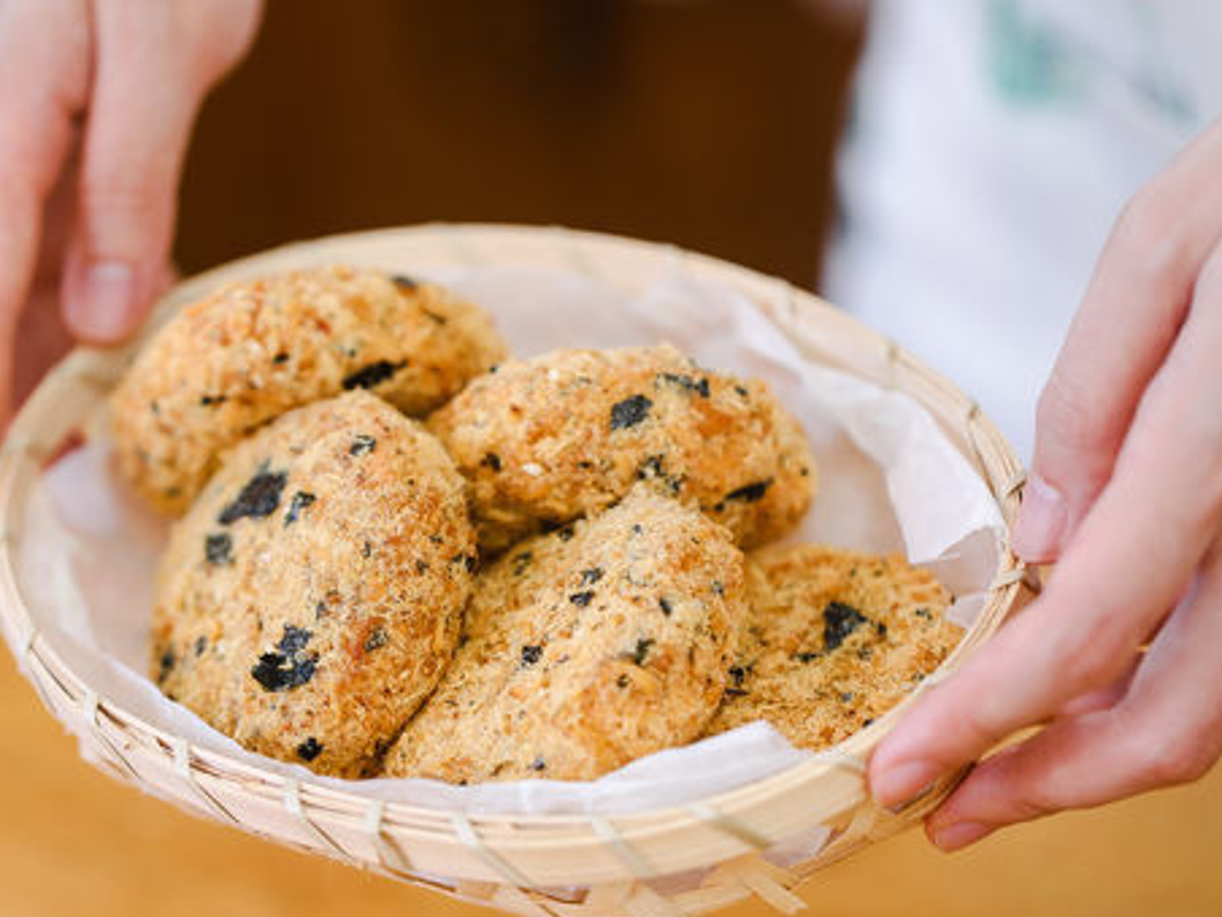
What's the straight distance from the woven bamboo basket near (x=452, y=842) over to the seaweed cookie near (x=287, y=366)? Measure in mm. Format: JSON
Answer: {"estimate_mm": 149}
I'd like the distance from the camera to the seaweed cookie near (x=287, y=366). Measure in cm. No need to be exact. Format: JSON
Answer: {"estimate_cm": 51}
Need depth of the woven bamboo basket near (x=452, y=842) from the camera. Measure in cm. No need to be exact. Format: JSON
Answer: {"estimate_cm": 42}
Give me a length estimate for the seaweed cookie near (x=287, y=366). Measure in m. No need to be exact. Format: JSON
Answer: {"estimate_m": 0.10}
